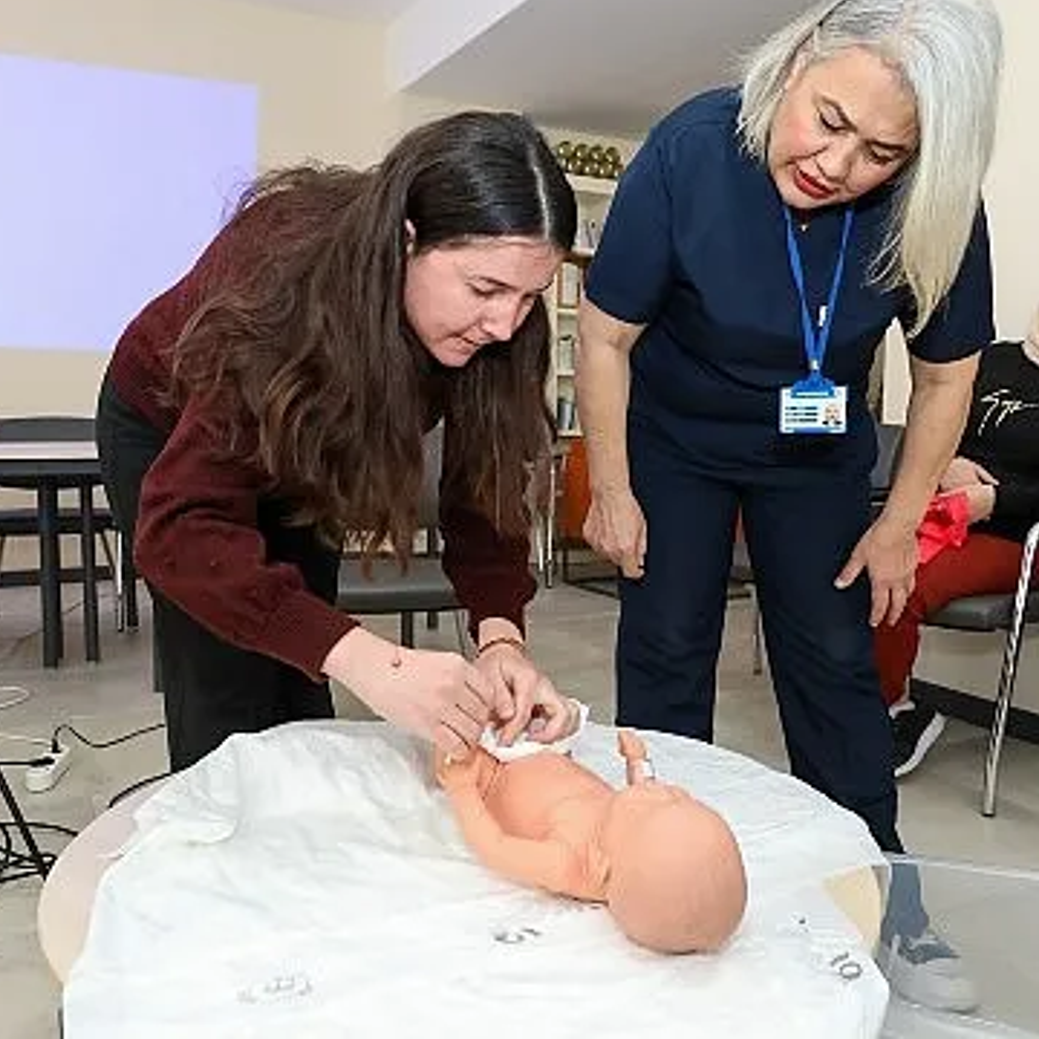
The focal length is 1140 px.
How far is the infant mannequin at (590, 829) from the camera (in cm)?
90.8
